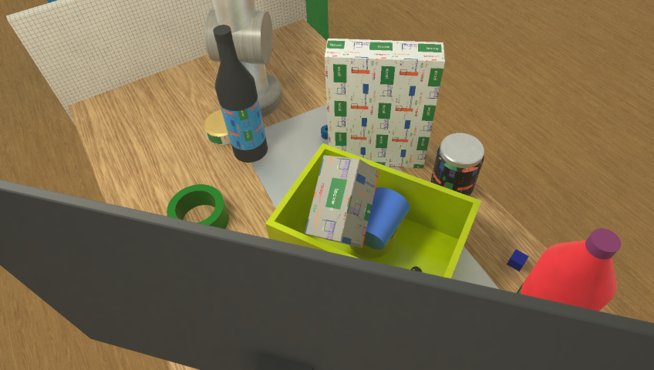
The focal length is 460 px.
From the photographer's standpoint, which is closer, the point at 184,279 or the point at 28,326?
the point at 184,279

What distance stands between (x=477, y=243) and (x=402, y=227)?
5.51 inches

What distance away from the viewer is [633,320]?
0.828 ft

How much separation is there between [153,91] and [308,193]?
56.1 cm

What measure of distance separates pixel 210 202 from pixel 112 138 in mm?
328

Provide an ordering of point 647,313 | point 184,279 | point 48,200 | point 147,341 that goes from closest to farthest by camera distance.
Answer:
point 48,200, point 184,279, point 147,341, point 647,313

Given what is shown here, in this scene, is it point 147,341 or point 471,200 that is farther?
point 471,200

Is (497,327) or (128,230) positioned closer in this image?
(497,327)

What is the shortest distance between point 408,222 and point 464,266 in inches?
5.15

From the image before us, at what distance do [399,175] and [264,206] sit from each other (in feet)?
0.936

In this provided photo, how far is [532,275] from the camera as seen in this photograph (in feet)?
1.939

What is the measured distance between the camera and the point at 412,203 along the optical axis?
2.778 ft

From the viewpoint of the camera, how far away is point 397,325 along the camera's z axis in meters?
0.326

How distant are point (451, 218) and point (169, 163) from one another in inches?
23.85

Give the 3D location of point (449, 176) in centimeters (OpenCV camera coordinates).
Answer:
(23.0, -1.5, 86.8)

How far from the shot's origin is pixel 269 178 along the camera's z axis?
0.970 meters

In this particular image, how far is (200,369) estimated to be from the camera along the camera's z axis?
60.8cm

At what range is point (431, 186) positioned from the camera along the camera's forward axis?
79.1 centimetres

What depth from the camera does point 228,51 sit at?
0.804 meters

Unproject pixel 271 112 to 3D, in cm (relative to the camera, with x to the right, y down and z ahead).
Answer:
(-13.1, -17.1, 108.7)

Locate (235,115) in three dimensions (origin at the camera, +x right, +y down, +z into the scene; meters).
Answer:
(-0.176, -0.134, 0.890)

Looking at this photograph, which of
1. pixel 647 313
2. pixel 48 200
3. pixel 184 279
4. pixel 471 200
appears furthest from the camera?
pixel 647 313

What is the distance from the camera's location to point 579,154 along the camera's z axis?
6.867 ft
